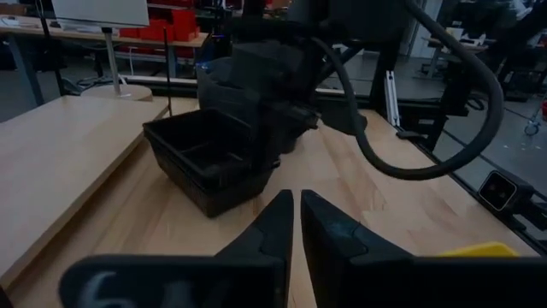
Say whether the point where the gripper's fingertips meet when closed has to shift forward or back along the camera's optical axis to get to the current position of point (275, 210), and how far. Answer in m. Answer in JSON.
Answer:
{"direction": "back", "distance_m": 0.025}

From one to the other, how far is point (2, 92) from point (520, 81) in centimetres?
649.3

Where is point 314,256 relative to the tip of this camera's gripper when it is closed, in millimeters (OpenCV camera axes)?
(2, 12, -24)

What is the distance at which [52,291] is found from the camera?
9.07 inches

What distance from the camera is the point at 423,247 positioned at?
317mm

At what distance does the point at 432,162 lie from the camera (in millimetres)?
513

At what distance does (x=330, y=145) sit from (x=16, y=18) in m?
3.571

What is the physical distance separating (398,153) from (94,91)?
69.1cm

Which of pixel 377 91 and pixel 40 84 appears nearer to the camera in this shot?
pixel 377 91

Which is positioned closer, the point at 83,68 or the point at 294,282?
the point at 294,282

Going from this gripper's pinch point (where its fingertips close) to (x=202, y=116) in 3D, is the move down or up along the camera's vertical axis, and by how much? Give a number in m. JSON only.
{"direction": "up", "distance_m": 0.080}

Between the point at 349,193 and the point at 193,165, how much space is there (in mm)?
225

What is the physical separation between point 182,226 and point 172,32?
2244 millimetres

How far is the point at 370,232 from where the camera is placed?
0.231 ft

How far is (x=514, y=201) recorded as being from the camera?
1.180ft

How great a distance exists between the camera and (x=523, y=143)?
2.977 meters

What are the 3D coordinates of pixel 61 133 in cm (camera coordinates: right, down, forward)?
(-32.2, -3.5, 41.2)

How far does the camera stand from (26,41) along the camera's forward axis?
106.33 inches

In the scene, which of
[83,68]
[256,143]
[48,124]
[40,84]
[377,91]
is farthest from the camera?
[83,68]

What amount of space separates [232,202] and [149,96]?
0.434 meters

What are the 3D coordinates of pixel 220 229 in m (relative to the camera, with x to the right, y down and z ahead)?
(-0.062, 0.083, 0.314)

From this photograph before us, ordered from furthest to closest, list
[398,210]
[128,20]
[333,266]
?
[128,20] > [398,210] > [333,266]

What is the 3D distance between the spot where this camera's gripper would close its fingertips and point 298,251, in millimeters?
204

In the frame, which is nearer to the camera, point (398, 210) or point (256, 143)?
point (256, 143)

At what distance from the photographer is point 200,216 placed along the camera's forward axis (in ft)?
1.088

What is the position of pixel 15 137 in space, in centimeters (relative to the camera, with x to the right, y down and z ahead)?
(-37.1, -2.7, 39.1)

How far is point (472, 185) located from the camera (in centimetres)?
43.9
